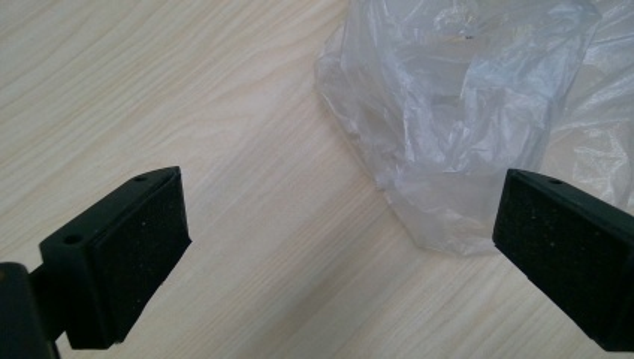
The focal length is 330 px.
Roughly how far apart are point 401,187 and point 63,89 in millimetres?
221

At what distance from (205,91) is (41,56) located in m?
0.120

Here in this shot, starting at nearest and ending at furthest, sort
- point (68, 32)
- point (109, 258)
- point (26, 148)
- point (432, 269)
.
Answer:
point (109, 258) < point (432, 269) < point (26, 148) < point (68, 32)

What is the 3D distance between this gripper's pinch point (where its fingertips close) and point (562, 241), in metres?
0.062

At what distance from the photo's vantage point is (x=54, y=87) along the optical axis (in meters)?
0.209

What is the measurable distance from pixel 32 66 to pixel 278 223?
0.655ft

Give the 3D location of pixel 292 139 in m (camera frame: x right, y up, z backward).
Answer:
(-0.015, 0.023, -0.191)

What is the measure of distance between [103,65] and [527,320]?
0.946 feet

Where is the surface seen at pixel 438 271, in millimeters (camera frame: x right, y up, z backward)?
(62, -47, -166)

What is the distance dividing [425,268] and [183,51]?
0.199 metres

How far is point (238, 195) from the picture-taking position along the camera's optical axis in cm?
18.3

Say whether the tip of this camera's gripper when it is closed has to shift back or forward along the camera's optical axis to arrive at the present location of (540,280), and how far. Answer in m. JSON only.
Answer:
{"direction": "back", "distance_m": 0.031}

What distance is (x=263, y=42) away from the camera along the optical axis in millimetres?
210

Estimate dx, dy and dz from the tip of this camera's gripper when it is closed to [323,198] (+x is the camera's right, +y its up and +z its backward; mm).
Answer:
(-6, -3, -66)

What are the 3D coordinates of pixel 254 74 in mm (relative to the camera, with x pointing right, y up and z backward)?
(-39, 67, -204)

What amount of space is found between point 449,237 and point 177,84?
18.4 cm

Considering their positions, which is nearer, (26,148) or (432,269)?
(432,269)

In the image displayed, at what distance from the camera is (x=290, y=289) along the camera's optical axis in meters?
0.168

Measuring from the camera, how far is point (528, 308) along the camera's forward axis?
0.159 m

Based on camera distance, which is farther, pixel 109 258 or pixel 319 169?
pixel 319 169

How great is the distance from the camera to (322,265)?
0.558ft

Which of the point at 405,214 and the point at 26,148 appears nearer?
the point at 405,214

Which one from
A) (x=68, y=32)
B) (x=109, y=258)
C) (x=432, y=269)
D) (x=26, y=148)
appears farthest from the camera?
(x=68, y=32)

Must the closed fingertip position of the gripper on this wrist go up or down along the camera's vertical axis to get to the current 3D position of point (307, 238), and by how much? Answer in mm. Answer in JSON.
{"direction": "down", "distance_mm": 24}

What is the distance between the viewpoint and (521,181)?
0.087 meters

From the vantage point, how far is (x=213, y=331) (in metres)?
0.165

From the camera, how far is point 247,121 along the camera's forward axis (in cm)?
19.5
